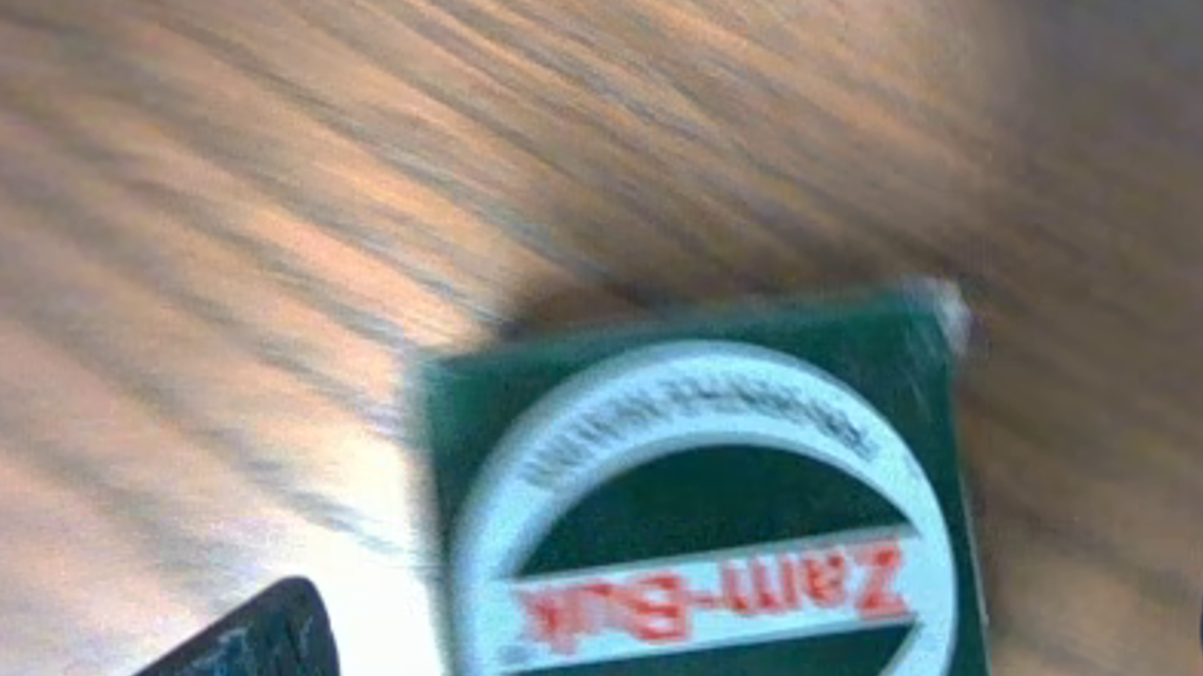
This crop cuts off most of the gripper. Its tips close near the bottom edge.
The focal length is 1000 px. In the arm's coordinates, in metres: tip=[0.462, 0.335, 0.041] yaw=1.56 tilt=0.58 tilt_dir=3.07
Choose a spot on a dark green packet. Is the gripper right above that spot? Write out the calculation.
Dark green packet: at (717, 619)
Where the gripper would land: (732, 618)
Gap right in the image ≈ -0.001 m
Gap up in the image ≈ 0.000 m
Image right, in the arm's axes = (cos(yaw), sin(yaw)) = (cos(1.56), sin(1.56)) = (0.011, 1.000)
Image up, in the arm's axes = (-sin(yaw), cos(yaw)) = (-1.000, 0.011)
Move = gap right × image right + gap up × image up = -0.001 × (0.011, 1.000) + 0.000 × (-1.000, 0.011) = (0.000, -0.001) m
New position = tip + move = (0.462, 0.335) + (0.000, -0.001) = (0.462, 0.334) m
Distance to move = √(0.000² + (-0.001)²) = 0.001 m
Lined up (within 0.02 m)? 0.001 < 0.02, so yes
